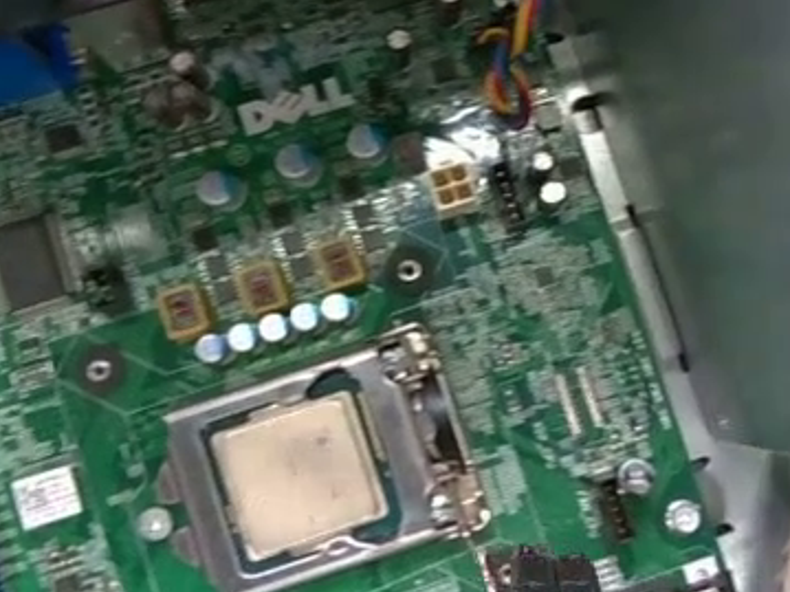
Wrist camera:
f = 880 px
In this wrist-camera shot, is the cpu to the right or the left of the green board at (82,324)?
right
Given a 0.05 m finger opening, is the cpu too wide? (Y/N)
N
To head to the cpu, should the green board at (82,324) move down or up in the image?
down
